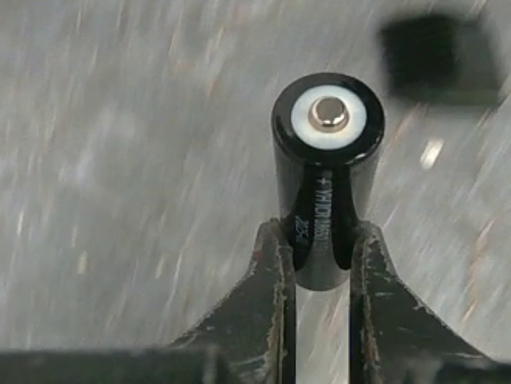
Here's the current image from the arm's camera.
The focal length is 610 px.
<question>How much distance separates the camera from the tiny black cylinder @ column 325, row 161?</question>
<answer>Approximately 10.5 centimetres.</answer>
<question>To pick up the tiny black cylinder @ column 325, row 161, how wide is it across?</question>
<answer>Approximately 1.8 centimetres.</answer>
